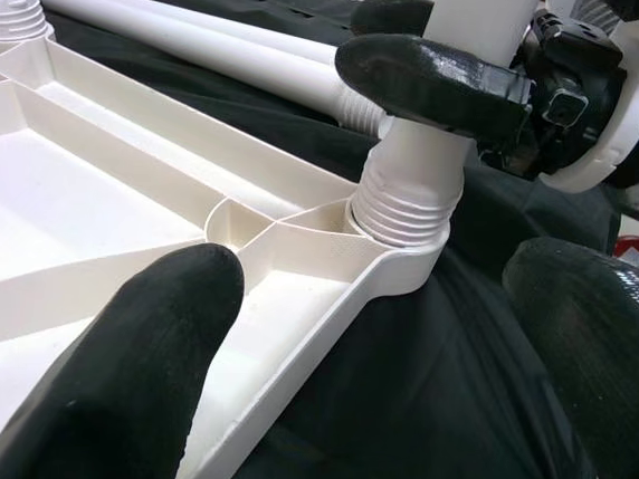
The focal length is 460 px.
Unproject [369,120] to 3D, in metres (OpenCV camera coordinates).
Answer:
(0.034, -0.081, 0.298)

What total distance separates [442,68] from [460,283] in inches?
4.69

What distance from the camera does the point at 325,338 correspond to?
0.559 feet

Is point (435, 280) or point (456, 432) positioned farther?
point (435, 280)

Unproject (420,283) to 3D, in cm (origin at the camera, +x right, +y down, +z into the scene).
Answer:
(4.9, 2.1, 21.2)

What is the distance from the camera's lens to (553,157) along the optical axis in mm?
176

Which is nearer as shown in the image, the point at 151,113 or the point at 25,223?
the point at 25,223

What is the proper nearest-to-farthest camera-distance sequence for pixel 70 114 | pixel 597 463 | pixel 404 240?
pixel 597 463
pixel 404 240
pixel 70 114

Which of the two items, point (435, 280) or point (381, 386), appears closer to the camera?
point (381, 386)

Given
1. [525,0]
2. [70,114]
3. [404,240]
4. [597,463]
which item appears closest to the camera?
[597,463]

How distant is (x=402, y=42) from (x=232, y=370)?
129 mm

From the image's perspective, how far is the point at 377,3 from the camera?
0.213 m

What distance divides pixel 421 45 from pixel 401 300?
11.5 cm

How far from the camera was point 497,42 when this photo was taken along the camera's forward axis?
0.156m

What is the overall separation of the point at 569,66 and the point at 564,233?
12.8 centimetres

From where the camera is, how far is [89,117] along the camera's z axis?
0.278 metres

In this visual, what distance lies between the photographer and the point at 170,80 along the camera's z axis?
32.2cm

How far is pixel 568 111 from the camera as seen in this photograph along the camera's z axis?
15.6 cm

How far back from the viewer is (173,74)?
0.328 meters

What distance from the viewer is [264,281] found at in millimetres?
198

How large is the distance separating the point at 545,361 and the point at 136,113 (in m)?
0.266

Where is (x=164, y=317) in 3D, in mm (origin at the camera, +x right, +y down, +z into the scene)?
(-24, 12, 70)

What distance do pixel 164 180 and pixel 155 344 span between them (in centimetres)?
17.5
